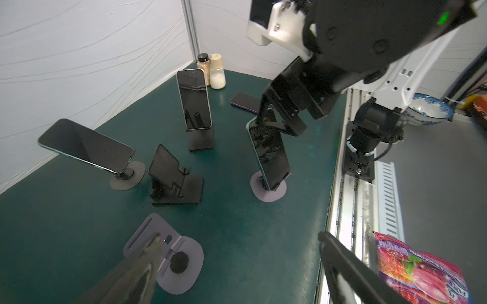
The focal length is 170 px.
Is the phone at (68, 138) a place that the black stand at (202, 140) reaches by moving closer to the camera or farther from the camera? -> closer
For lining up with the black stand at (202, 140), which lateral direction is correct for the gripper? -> left
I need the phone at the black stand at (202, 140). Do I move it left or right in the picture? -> right
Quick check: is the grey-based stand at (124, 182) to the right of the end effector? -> no
